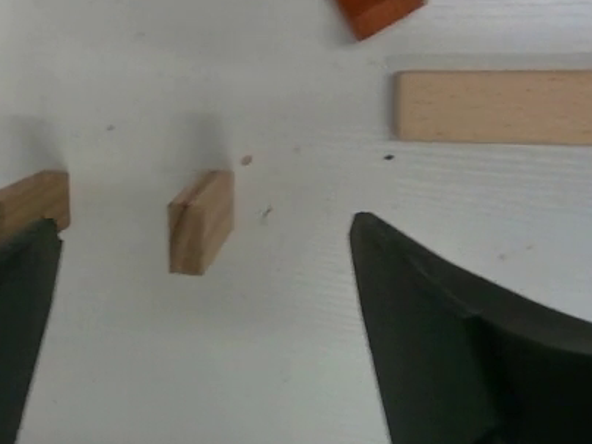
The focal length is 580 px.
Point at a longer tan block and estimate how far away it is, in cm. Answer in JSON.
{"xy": [567, 107], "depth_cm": 23.0}
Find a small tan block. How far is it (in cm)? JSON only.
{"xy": [202, 207], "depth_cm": 22.8}
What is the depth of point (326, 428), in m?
0.296
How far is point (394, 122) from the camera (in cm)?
25.8
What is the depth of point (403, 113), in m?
0.245
